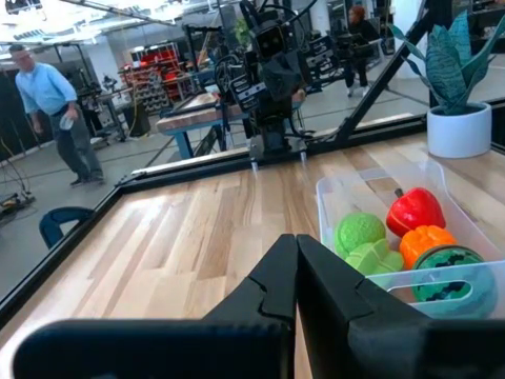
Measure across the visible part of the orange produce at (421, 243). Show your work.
Actual span ≈ 4.8 cm
Edges: (402, 254), (445, 230)
Span in pixels = √((445 - 402)² + (254 - 230)²) = 49 px
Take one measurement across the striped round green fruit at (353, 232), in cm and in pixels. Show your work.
Actual span ≈ 5.3 cm
Edges: (334, 243), (379, 219)
Span in pixels = √((379 - 334)² + (243 - 219)²) = 51 px
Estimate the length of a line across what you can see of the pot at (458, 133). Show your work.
Actual span ≈ 7.0 cm
Edges: (459, 115), (459, 157)
Span in pixels = 157 - 115 = 42 px
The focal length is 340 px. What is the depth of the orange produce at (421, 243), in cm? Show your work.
Depth = focal length × actual span / span in pixels = 340 × 4.8 / 49 = 33.3 cm
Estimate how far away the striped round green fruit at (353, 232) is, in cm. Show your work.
Depth = focal length × actual span / span in pixels = 340 × 5.3 / 51 = 35.3 cm
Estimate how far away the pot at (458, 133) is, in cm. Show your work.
Depth = focal length × actual span / span in pixels = 340 × 7.0 / 42 = 56.7 cm
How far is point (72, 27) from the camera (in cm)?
409.3
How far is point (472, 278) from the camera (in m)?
0.262
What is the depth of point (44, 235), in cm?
61.0
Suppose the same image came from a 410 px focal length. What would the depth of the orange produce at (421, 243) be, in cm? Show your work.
Depth = focal length × actual span / span in pixels = 410 × 4.8 / 49 = 40.2 cm
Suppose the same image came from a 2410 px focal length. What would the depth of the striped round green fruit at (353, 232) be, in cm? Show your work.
Depth = focal length × actual span / span in pixels = 2410 × 5.3 / 51 = 250.5 cm
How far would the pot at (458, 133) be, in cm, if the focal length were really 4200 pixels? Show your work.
Depth = focal length × actual span / span in pixels = 4200 × 7.0 / 42 = 700.0 cm
